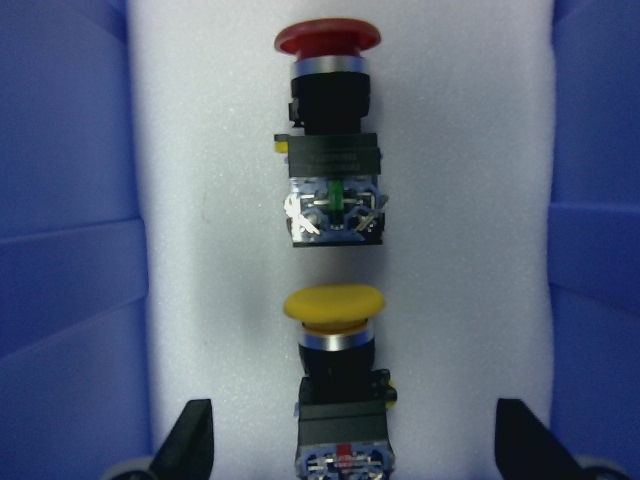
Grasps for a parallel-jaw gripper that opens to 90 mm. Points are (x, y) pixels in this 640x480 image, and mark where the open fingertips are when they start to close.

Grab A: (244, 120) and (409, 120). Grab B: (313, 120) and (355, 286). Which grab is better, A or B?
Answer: A

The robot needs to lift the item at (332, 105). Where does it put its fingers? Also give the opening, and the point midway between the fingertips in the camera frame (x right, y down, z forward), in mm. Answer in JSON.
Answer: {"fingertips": [[252, 148], [404, 142]], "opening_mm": 60, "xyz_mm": [2, -38, 182]}

